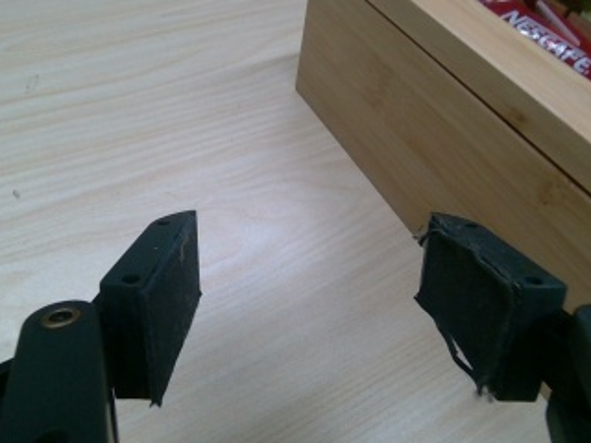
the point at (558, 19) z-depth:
162 mm.
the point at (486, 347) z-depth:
78 mm.
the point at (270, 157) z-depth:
209 mm.
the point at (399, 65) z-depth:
160 mm.
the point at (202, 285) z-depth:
166 mm.
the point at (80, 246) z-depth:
169 mm.
